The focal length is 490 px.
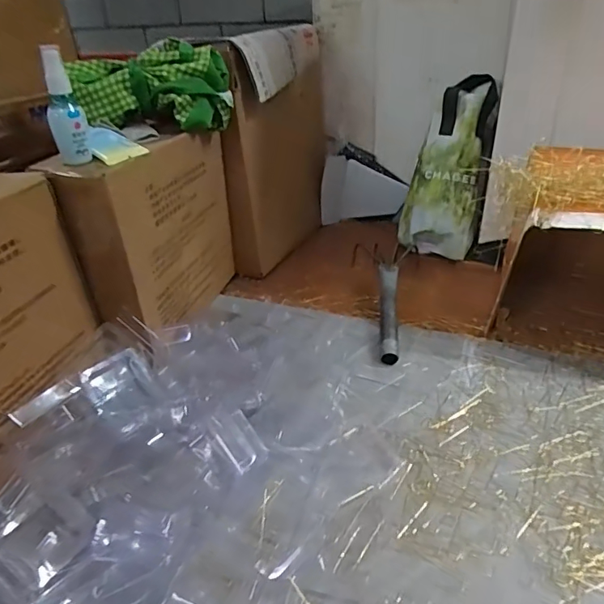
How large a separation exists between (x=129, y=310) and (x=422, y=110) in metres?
0.70

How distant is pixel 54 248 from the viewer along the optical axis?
0.56m

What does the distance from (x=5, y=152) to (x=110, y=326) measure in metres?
0.32

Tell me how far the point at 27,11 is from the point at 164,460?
651 millimetres

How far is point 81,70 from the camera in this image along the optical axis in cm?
64.0

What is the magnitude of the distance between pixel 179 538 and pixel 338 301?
46.3 centimetres

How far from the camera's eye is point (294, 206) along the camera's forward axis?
0.96m

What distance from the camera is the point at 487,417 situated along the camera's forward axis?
1.878 feet

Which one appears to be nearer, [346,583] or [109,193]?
[346,583]

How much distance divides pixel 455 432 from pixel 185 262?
432 millimetres

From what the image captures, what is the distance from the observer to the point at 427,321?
29.72 inches

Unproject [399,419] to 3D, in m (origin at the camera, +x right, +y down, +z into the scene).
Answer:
(0.113, 0.136, 0.563)

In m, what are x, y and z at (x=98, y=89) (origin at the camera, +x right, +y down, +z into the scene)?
(-0.266, -0.278, 0.636)

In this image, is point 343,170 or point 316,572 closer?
point 316,572

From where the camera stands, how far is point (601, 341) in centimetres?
69.3

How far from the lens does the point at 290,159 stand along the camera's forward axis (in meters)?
0.91

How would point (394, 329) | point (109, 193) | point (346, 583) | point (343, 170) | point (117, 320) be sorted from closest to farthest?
1. point (346, 583)
2. point (109, 193)
3. point (117, 320)
4. point (394, 329)
5. point (343, 170)

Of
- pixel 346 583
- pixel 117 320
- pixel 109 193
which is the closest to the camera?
pixel 346 583

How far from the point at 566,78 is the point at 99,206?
0.72 metres

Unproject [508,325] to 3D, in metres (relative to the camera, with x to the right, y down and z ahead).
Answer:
(0.308, 0.036, 0.724)

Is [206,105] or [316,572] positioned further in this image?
[206,105]

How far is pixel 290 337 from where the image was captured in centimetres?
70.1

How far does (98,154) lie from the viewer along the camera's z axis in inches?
22.66
